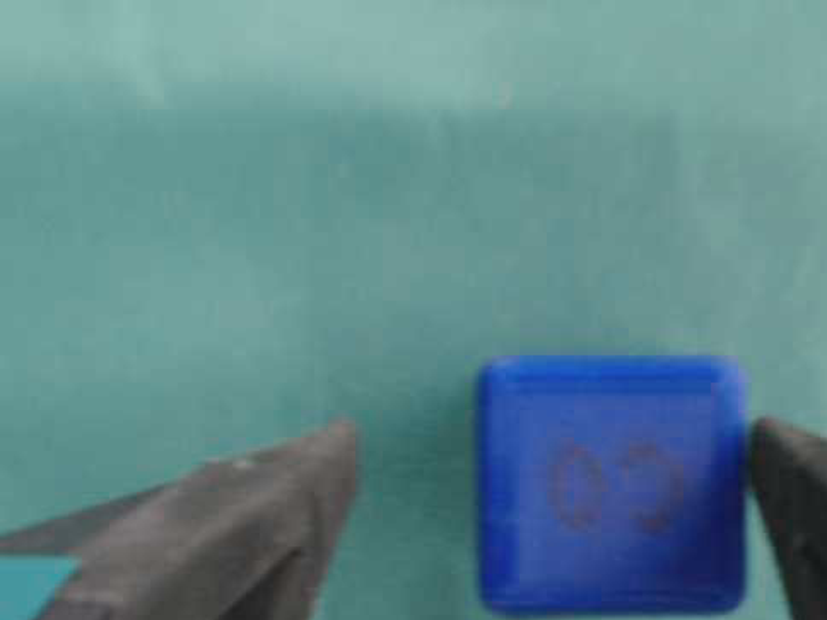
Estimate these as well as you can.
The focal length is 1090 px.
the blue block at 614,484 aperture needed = 0.038m.
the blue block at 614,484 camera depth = 0.153m.
